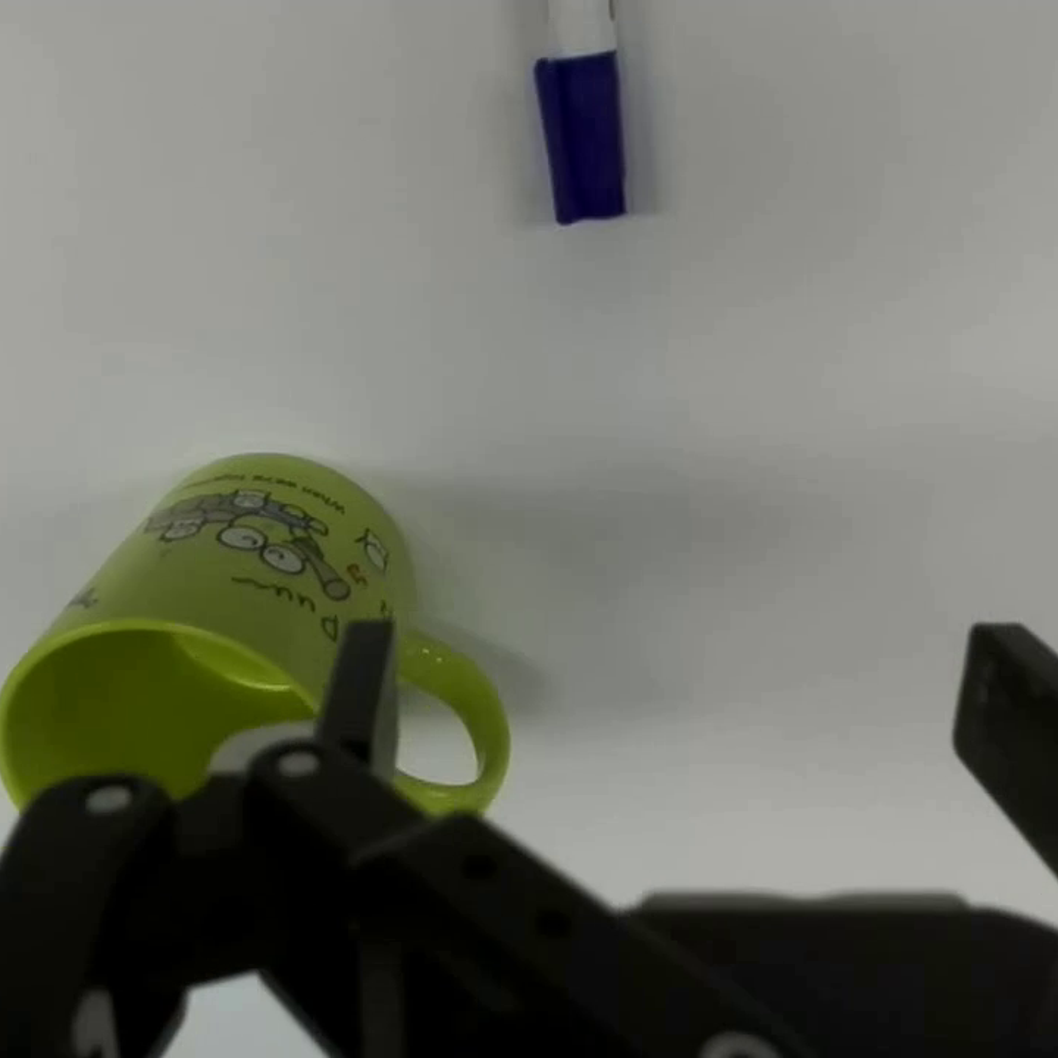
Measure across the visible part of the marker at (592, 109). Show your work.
True span: about 2.0 cm
Edges: (539, 113), (621, 108)
Span in pixels = sqrt((621 - 539)^2 + (113 - 108)^2) = 82 px
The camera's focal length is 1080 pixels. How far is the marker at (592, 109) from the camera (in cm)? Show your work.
Depth = focal length * true span / span in pixels = 1080 * 2.0 / 82 = 26.3 cm
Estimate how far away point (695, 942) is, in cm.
9.1
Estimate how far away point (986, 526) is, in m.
0.32
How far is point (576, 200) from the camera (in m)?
0.28
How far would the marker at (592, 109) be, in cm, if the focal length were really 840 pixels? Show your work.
Depth = focal length * true span / span in pixels = 840 * 2.0 / 82 = 20.5 cm
